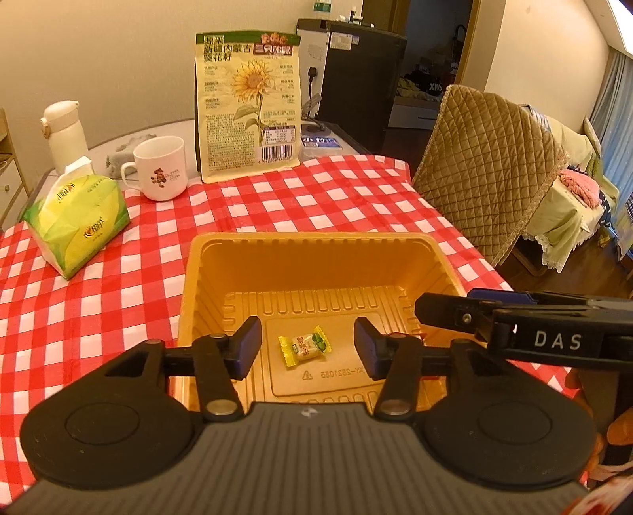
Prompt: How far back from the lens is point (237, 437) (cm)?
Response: It's about 5.0 centimeters away.

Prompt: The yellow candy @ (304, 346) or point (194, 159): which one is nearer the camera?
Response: I'd say the yellow candy @ (304, 346).

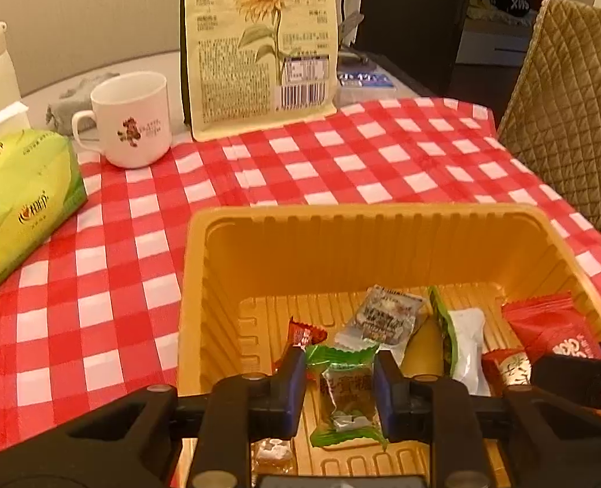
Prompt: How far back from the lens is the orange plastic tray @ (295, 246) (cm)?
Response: It's about 30.1 centimeters away.

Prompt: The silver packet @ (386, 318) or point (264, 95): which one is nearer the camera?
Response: I'd say the silver packet @ (386, 318).

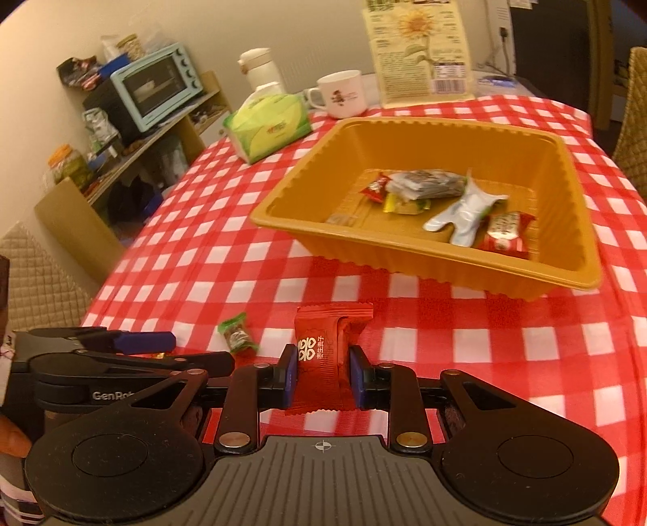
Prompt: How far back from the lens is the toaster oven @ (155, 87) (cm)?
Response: It's about 93.5 centimeters away.

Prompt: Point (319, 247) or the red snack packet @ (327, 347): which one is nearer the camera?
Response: I'd say the red snack packet @ (327, 347).

